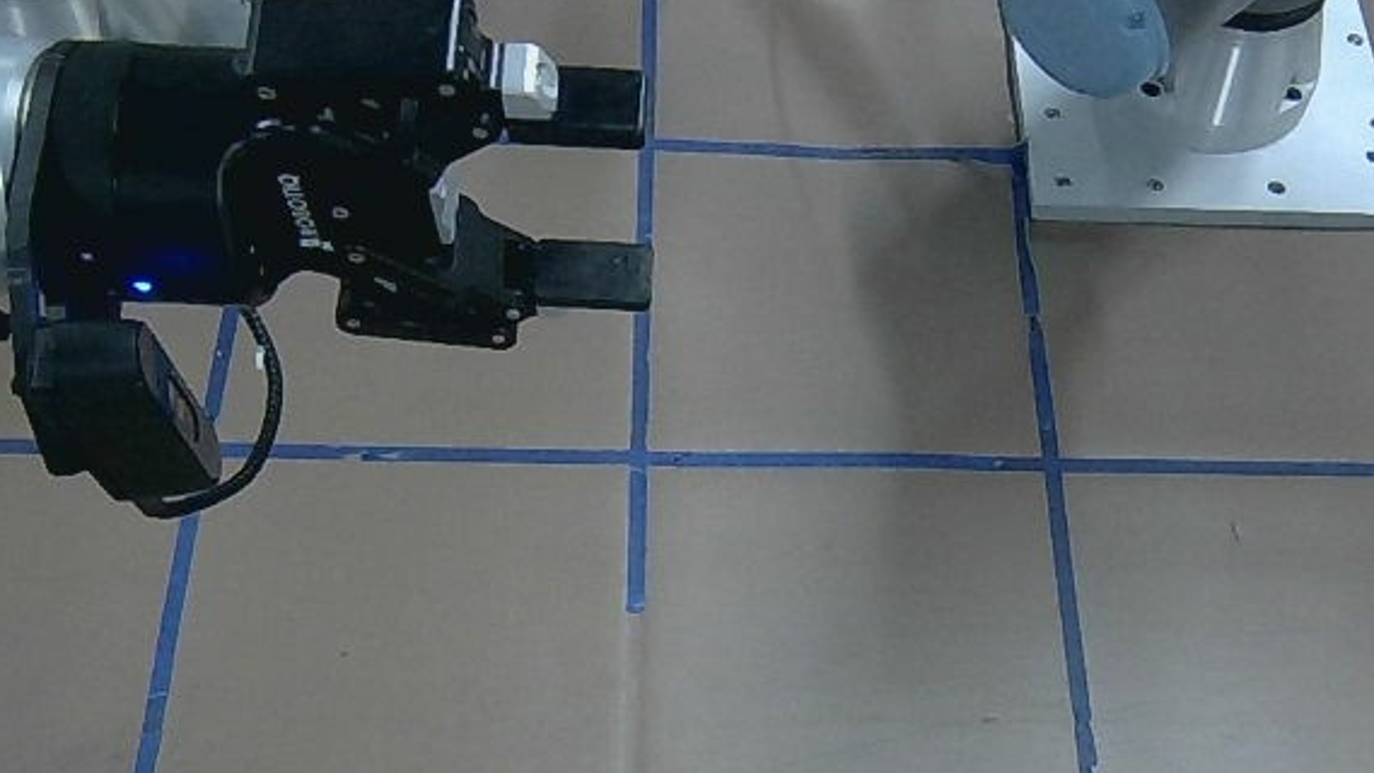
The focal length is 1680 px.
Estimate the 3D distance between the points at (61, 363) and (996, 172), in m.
0.761
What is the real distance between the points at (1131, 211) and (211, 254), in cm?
73.2
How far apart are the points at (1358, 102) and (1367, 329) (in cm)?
18.4
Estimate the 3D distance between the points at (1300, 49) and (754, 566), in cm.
49.7
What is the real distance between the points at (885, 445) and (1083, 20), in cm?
25.6
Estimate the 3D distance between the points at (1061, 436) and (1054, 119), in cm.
24.2
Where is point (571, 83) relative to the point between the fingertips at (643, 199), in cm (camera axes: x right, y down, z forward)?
-1.6, -1.8, -5.4
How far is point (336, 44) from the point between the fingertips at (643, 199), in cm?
10.5
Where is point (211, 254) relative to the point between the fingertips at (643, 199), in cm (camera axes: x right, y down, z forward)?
-12.1, 2.3, -2.9
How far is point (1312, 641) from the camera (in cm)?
93.6
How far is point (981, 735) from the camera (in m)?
0.895
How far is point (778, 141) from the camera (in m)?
1.097
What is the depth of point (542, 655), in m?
0.906
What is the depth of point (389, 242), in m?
0.514
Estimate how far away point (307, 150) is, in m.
0.470
